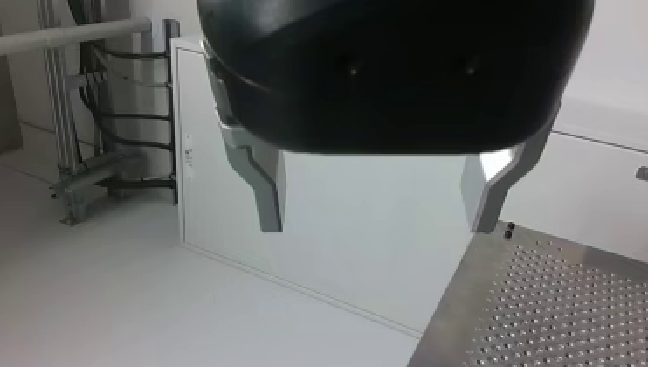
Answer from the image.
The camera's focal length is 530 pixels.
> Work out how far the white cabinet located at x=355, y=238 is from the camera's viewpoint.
1.51m.
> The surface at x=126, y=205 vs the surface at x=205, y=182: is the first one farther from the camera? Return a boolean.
True
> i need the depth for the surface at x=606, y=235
1.17m.
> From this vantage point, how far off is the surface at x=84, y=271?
1.68m.
